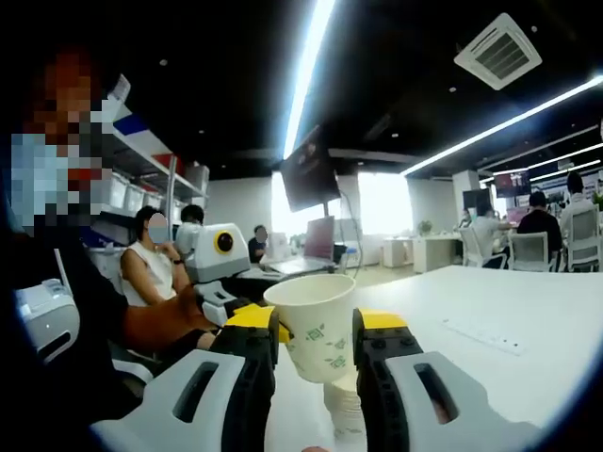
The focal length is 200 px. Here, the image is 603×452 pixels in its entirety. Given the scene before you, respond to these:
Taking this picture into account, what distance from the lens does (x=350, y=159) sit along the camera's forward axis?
4.925 metres

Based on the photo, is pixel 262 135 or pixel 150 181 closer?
pixel 150 181

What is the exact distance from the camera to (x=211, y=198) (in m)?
4.747

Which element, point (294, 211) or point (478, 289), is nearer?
point (478, 289)

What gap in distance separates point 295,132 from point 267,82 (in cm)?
94.5

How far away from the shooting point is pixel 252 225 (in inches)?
189.40

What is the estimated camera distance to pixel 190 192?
8.839 ft

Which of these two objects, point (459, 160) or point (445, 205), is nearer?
point (459, 160)

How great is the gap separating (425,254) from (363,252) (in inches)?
79.79

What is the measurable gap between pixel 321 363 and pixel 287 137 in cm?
324.7

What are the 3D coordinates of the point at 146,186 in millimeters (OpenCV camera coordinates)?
(-2177, -419, 1917)

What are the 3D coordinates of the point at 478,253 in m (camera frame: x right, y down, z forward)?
(1.722, 0.363, 1.538)

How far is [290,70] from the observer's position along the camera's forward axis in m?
1.836

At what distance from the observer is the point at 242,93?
7.048 ft

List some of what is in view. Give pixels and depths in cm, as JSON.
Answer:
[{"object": "cup", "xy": [315, 312], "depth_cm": 12.2}]

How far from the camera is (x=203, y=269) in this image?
199 millimetres

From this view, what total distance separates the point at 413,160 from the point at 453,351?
542.3 cm

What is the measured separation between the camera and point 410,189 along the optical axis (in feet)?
18.898
